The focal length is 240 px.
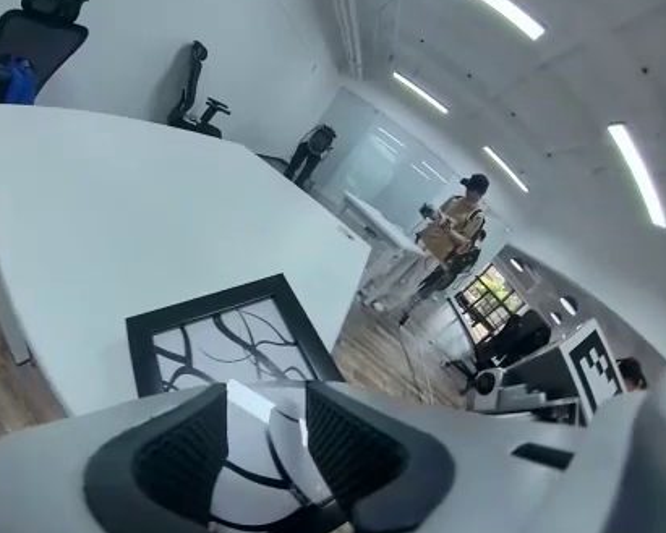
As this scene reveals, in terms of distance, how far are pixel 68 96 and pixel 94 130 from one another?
1796mm

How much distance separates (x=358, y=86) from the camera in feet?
16.065

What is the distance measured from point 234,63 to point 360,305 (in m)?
3.051

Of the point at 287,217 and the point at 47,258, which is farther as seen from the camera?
the point at 287,217

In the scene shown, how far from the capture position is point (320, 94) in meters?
4.831

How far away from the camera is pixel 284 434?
0.145 metres

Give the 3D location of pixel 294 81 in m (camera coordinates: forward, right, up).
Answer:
(3.563, -0.504, 3.146)

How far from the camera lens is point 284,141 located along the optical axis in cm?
491.5

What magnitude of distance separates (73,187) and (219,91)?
10.134 feet

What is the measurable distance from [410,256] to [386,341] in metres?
0.797

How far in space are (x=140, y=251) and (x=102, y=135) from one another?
29.2cm

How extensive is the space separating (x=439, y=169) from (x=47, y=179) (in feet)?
20.087

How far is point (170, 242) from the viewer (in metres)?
0.216

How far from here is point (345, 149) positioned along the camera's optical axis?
5.387 m

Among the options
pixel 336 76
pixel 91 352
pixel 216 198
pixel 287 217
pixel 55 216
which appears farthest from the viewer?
pixel 336 76

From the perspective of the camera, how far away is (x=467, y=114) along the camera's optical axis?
4.730 meters

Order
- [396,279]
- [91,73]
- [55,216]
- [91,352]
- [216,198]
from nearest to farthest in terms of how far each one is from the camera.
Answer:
1. [91,352]
2. [55,216]
3. [216,198]
4. [91,73]
5. [396,279]

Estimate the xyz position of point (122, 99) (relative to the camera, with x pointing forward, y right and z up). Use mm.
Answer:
(1290, -1639, 1424)

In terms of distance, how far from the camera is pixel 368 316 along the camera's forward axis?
2.394 meters

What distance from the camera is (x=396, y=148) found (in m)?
5.244

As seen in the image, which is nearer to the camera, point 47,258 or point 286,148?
point 47,258

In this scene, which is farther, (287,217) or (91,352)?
(287,217)

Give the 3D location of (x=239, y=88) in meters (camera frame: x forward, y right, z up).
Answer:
(2.561, -1.082, 2.314)
